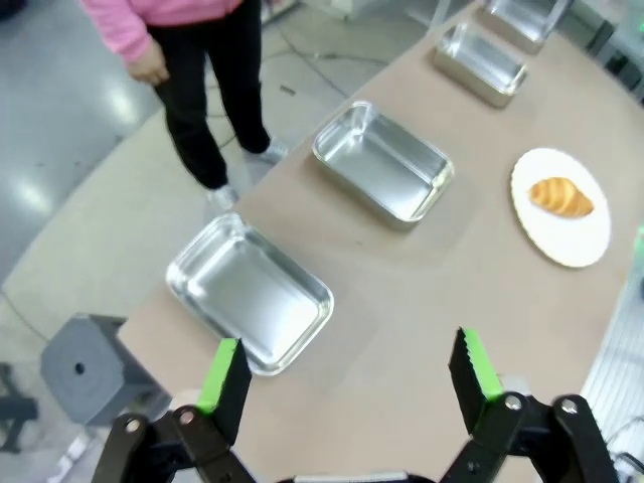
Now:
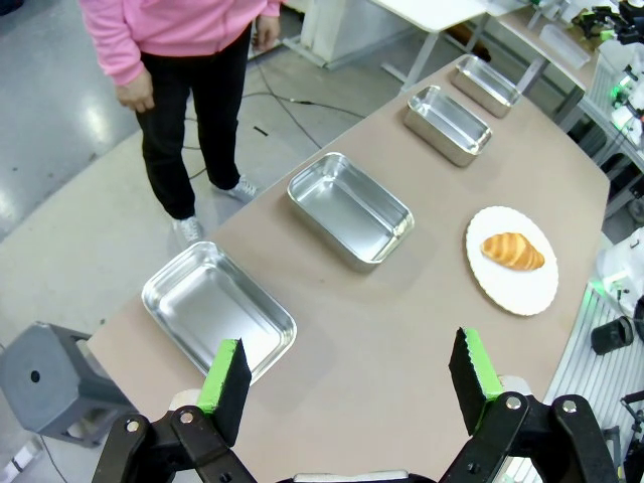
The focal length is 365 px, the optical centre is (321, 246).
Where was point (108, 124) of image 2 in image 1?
[132, 104]
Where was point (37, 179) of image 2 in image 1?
[65, 170]
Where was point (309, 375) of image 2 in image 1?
[352, 347]
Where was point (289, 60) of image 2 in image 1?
[309, 16]
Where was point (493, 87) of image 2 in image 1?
[522, 22]
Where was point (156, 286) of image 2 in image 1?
[182, 267]
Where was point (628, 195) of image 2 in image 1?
out of view
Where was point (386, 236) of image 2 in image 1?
[425, 189]
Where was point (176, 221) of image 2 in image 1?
[210, 192]
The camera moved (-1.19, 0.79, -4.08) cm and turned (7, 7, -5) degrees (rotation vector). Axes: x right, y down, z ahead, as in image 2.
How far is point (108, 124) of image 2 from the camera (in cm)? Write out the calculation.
Match in image 1: (132, 104)
Lens distortion: too large to triangulate
Estimated depth ≈ 165.6 cm
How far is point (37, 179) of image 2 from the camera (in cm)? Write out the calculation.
Match in image 1: (65, 170)
Lens distortion: too large to triangulate
Estimated depth ≈ 144.2 cm
